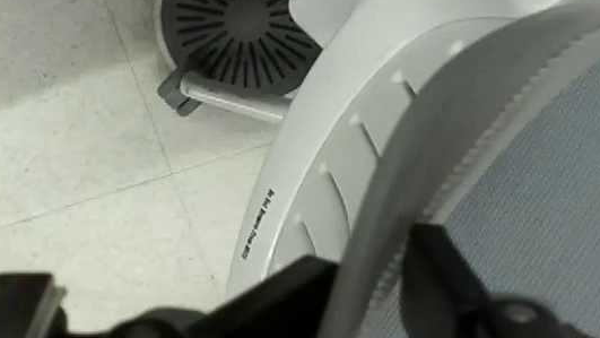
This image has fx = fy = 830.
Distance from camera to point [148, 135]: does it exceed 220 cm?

no

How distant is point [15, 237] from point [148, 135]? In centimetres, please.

26.5

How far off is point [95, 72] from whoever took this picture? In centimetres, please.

112.4

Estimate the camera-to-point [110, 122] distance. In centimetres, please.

114.4

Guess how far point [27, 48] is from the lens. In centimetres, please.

111.8

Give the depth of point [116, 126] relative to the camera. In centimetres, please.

114.6

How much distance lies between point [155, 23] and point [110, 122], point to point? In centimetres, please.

15.4

